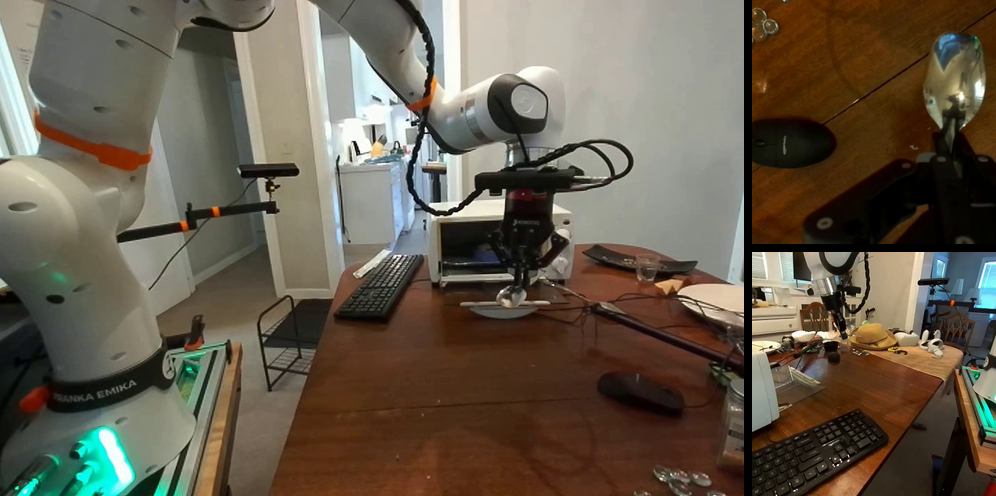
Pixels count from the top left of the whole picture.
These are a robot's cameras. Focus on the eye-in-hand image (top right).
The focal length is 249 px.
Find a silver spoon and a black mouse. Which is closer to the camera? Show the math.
Silver spoon: pixel (955, 78), depth: about 15.5 cm
Black mouse: pixel (791, 143), depth: about 29.2 cm
Depths: 15.5 < 29.2
Answer: silver spoon
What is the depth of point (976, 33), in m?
0.317
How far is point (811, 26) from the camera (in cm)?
31.9
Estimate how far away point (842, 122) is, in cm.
32.4
